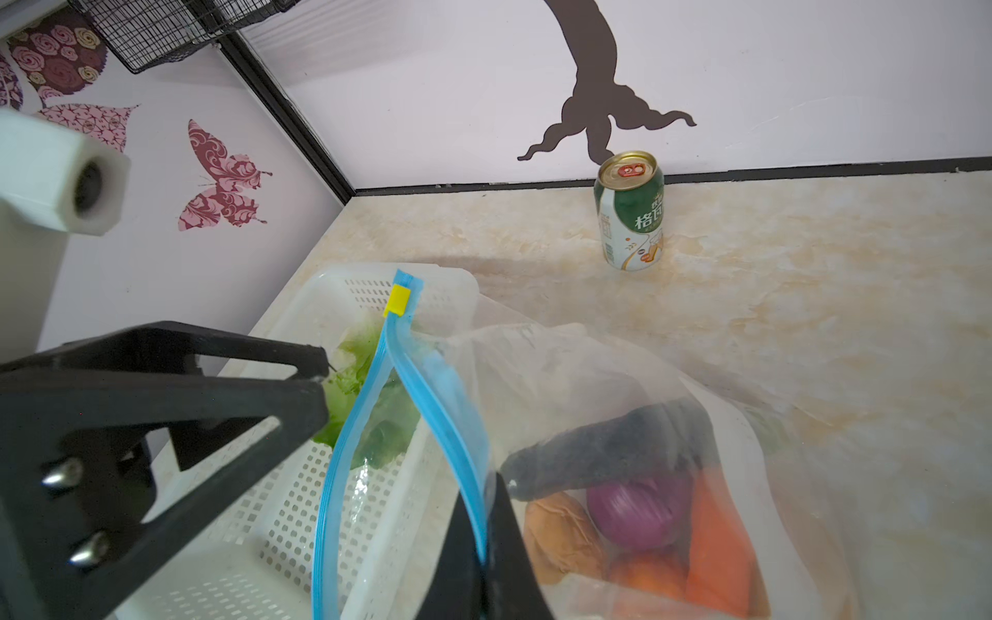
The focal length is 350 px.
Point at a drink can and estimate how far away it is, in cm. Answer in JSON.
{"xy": [628, 190], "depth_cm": 32.6}
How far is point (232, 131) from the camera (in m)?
0.639
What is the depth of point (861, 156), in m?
0.396
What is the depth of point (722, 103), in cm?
41.7
